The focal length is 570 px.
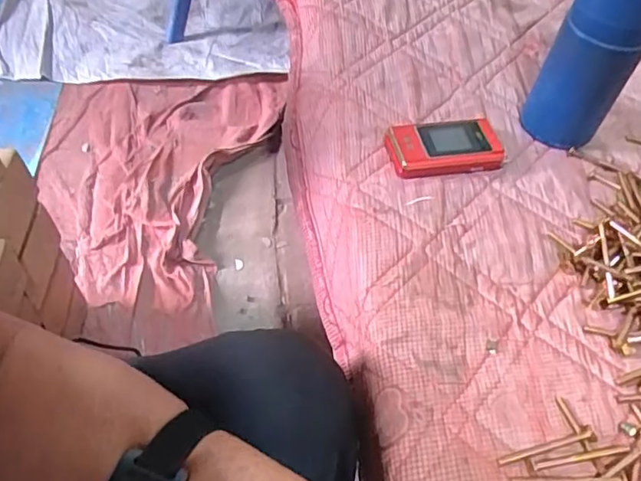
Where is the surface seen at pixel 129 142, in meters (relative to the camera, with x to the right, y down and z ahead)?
(-0.377, -0.193, 1.131)

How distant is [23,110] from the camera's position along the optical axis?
3.803ft

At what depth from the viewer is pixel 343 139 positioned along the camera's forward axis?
548 millimetres

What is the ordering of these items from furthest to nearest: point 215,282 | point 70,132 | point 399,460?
point 70,132
point 215,282
point 399,460

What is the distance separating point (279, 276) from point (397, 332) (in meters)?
0.597

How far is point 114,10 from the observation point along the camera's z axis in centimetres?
131.7

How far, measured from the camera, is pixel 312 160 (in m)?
0.567

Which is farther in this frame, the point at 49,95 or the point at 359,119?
the point at 49,95

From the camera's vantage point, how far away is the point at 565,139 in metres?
0.559

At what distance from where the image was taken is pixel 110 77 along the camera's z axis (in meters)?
1.220

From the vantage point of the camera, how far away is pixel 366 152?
0.535 meters

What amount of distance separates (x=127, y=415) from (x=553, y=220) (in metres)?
0.381

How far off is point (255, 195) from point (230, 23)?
51.7 cm

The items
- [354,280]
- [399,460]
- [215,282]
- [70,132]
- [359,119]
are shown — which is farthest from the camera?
[70,132]

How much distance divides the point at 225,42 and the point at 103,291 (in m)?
0.669

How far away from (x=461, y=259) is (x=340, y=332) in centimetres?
12.3

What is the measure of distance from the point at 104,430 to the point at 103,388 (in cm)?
2.4

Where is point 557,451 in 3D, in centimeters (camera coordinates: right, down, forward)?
(15.5, 13.8, 37.4)

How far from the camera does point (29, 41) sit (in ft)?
4.079

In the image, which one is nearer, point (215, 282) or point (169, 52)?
point (215, 282)

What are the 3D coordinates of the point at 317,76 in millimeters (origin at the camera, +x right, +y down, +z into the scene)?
(-4, -175, 609)

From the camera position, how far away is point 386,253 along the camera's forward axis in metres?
0.462

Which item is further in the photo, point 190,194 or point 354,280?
point 190,194
